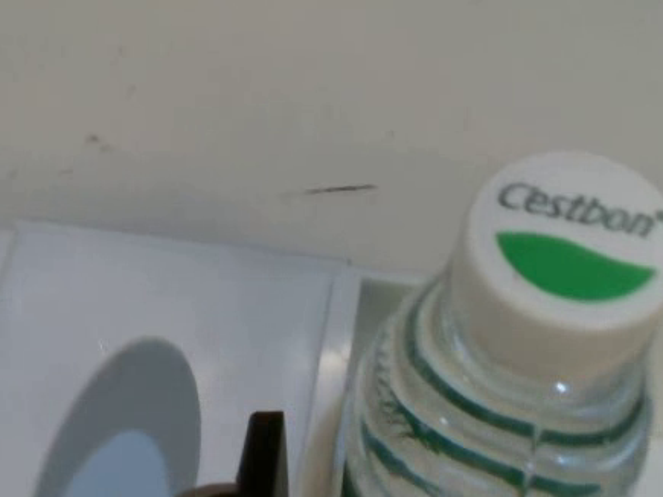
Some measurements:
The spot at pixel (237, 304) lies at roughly 26cm from the camera.
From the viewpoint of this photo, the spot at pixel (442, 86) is 41cm away.
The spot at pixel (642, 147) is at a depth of 39cm.
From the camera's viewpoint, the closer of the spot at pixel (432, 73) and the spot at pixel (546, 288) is the spot at pixel (546, 288).
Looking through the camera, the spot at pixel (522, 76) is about 41cm away.
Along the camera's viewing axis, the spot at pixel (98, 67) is 41cm out.
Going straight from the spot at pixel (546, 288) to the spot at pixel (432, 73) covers 29cm.
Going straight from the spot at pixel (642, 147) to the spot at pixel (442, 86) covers 9cm.
